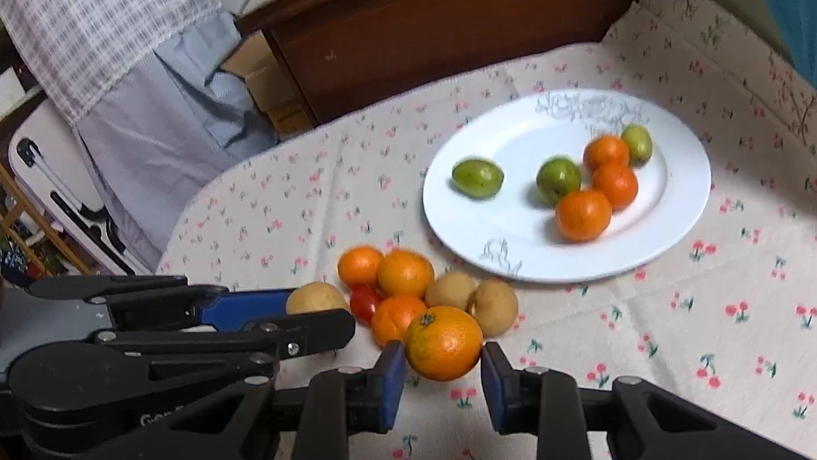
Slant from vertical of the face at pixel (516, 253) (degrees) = 77
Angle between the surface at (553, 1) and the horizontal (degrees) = 89
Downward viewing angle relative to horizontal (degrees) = 40
